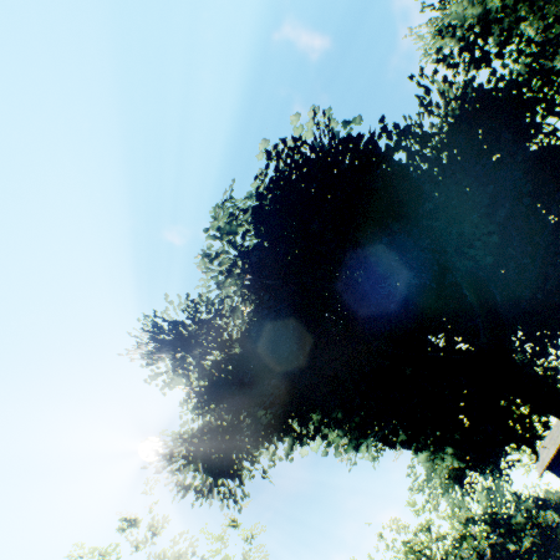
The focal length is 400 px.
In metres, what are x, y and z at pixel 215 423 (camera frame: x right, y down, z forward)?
(-3.32, 7.67, 20.94)

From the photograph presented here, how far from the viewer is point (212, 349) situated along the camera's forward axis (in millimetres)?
20413

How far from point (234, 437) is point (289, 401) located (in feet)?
10.6

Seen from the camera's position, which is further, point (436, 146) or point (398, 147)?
point (436, 146)

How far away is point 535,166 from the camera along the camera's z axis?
18785mm

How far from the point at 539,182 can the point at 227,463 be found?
20.3 meters

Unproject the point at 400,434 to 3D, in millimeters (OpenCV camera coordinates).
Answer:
(8016, 10326, 24944)

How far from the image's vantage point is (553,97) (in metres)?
16.6

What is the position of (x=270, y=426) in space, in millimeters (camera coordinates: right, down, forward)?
(-422, 7419, 19652)

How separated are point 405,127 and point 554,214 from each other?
8.27 m

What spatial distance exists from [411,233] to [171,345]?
39.3ft

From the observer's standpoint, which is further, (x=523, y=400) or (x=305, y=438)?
(x=305, y=438)

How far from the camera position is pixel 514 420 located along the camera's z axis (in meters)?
23.2

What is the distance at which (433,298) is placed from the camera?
76.3ft

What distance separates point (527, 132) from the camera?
17889 millimetres

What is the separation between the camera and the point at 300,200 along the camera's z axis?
18725 mm

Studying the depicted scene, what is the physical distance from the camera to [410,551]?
59.0m

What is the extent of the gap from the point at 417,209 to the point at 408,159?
3.43 meters

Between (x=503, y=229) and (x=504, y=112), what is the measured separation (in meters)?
5.74

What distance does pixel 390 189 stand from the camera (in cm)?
1542

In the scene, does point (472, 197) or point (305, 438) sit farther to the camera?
point (305, 438)

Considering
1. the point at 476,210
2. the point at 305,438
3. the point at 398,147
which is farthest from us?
the point at 305,438

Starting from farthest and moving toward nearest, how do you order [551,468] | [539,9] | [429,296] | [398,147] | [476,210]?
[551,468], [429,296], [539,9], [398,147], [476,210]
